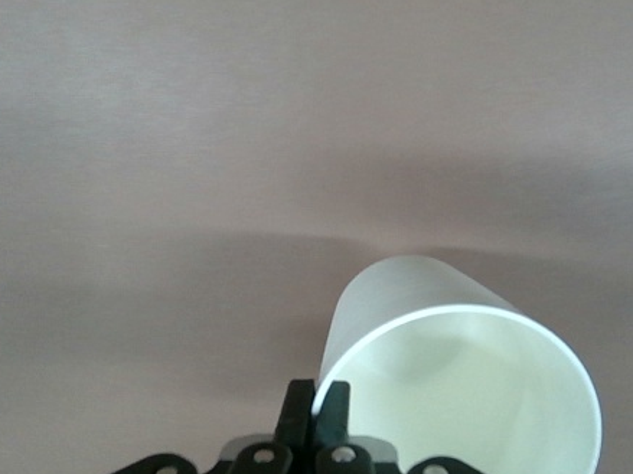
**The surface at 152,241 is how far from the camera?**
0.255 m

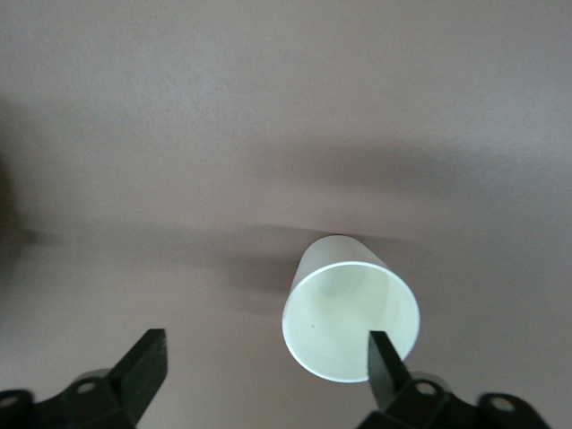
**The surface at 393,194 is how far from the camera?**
0.260 m

